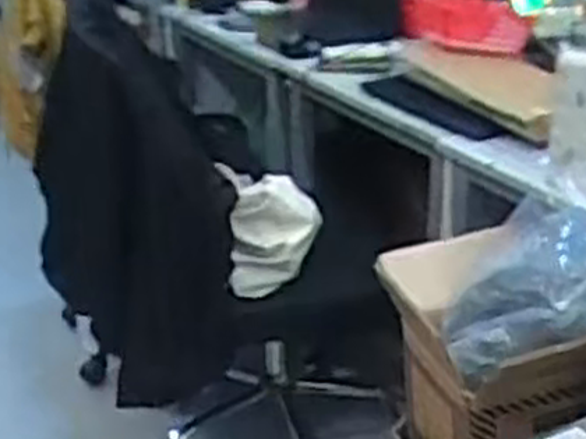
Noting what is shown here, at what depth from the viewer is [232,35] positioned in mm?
2516

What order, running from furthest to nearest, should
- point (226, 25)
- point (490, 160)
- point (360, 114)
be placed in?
point (226, 25), point (360, 114), point (490, 160)

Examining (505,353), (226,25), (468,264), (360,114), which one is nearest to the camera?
(505,353)

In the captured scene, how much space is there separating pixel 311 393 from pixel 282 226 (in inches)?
17.55

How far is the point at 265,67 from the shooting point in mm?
2425

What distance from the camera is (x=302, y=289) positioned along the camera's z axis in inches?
77.54

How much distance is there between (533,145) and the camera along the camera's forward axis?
1864mm

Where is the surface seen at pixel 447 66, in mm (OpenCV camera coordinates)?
(292, -290, 2027)

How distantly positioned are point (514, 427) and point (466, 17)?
3.210 feet

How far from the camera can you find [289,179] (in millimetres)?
2027

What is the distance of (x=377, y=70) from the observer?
2.194m

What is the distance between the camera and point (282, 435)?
2217mm

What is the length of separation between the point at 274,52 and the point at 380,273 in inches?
37.80

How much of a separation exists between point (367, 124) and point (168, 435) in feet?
2.523

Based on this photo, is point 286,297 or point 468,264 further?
point 286,297

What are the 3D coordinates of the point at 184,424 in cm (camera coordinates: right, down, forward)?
(-22.6, 43.0, 224.1)

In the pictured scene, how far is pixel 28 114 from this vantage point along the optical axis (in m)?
2.179

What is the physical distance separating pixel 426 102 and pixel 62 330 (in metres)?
1.010

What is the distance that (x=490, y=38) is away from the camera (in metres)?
2.105

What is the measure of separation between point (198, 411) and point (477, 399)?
96.2cm

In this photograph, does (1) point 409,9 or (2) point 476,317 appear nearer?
(2) point 476,317

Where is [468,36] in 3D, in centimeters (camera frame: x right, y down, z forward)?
(34.7, -36.1, 211.8)

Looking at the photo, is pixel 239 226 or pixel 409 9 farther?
pixel 409 9
